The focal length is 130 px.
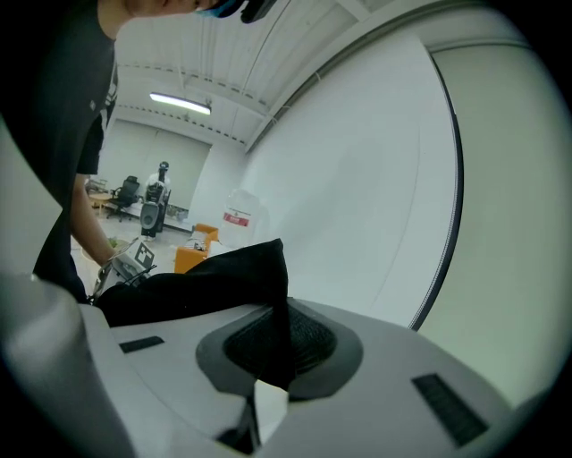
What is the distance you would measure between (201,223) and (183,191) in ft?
3.42

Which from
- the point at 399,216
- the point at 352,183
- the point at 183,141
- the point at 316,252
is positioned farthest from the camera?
the point at 183,141

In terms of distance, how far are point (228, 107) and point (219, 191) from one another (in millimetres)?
2048

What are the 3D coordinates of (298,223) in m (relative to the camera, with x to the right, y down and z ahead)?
(0.063, -0.027, 0.622)

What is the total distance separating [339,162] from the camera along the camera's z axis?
0.49 meters

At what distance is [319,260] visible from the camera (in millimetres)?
452

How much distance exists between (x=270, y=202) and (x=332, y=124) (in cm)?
65.6

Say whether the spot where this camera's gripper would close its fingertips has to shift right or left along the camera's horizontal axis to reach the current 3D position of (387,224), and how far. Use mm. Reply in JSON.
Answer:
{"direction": "right", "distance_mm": 259}

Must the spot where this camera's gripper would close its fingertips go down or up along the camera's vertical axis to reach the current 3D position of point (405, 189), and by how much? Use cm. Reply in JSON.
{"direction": "up", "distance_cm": 15.1}

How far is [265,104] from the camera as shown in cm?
176.1

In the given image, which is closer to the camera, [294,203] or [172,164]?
[294,203]

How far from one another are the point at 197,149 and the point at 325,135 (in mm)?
4077

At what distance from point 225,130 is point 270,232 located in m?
3.70

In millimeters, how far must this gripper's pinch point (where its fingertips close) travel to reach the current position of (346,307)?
315

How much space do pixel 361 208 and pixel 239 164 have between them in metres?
3.89

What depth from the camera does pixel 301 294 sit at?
0.47 metres

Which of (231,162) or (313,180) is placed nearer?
(313,180)

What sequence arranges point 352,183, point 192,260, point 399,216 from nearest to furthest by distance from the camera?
1. point 399,216
2. point 352,183
3. point 192,260

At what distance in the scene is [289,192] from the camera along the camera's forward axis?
0.79 meters

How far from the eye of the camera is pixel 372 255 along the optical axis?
0.30 m

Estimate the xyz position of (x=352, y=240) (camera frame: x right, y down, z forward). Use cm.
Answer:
(19.4, 3.2, 36.6)

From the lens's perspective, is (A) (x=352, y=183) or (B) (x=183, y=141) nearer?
(A) (x=352, y=183)

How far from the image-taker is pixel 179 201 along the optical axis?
10.280 feet

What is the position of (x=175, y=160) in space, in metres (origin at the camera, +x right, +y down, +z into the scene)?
(-3.069, -1.915, 2.927)

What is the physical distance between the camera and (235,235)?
3.338ft

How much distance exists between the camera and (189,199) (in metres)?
3.23

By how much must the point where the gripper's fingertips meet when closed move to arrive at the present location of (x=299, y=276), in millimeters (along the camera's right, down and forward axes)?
(64, 135, 405)
